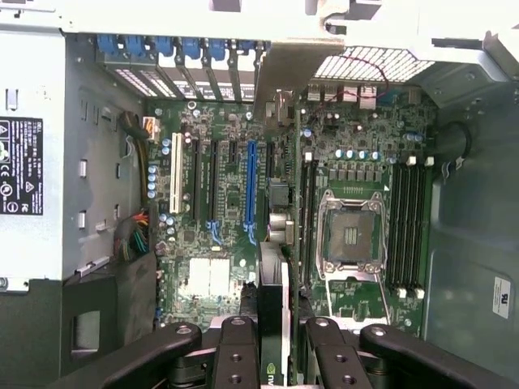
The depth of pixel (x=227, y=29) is 203 mm.
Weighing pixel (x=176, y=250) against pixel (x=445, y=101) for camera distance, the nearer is pixel (x=445, y=101).
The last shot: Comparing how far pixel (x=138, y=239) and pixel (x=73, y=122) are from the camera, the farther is pixel (x=138, y=239).
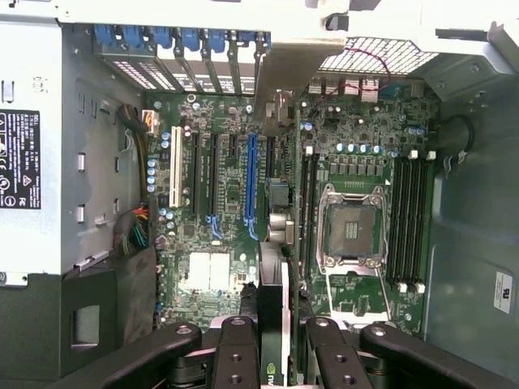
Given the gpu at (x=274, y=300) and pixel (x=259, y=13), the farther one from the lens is pixel (x=259, y=13).
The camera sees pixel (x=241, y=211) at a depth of 359 mm.
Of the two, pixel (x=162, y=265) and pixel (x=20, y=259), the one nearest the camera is pixel (x=20, y=259).
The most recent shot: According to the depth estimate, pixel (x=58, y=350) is 215 mm from the camera.
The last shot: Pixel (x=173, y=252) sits 360 mm from the camera.
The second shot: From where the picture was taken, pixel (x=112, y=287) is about 242 mm away.
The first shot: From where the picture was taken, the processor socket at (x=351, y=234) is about 362 mm away.
